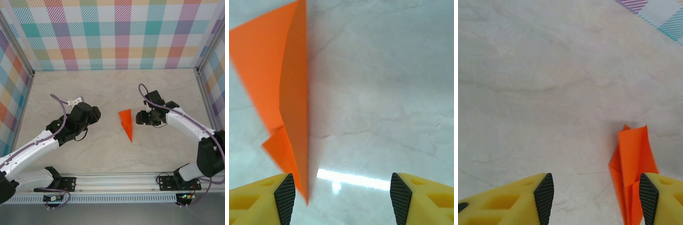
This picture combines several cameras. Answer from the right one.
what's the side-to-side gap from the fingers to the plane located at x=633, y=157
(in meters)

Right 0.070 m

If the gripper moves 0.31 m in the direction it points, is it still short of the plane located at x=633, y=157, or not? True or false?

False

